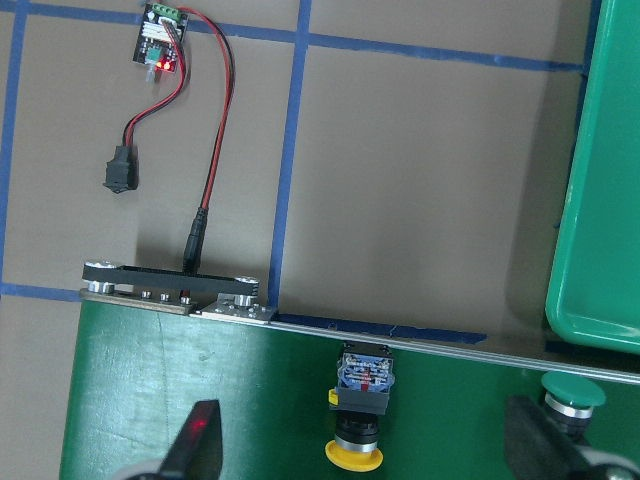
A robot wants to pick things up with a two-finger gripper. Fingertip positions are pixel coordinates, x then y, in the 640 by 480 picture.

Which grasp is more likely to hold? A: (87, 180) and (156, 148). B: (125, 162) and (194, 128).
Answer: A

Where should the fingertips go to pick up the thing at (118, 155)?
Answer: [[98, 167], [147, 168]]

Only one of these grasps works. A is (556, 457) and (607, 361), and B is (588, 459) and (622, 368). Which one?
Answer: A

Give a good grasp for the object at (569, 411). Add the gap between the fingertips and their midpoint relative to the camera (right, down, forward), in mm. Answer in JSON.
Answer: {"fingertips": [[553, 452], [579, 359]], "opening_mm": 67, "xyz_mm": [168, 113, 319]}

